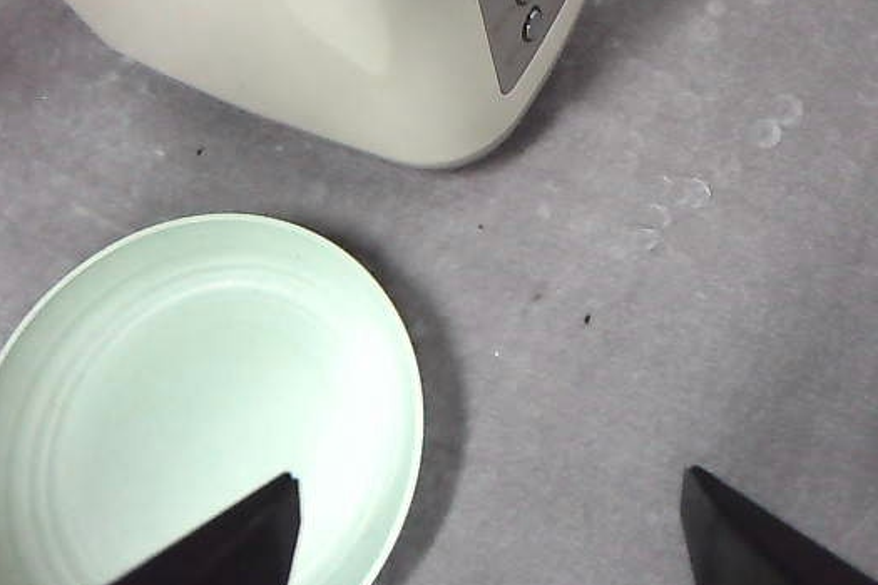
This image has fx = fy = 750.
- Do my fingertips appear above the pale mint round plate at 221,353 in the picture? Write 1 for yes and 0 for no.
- 0
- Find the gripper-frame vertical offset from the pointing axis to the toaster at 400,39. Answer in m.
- up by 0.066m
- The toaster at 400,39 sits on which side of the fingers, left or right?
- left
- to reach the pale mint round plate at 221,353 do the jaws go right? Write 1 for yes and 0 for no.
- 0
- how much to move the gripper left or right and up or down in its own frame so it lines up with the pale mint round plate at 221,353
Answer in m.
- left by 0.121m, down by 0.067m
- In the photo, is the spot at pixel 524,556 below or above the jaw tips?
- below
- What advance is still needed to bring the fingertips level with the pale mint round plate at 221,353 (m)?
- 0.205m
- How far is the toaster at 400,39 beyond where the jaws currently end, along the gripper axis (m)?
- 0.169m
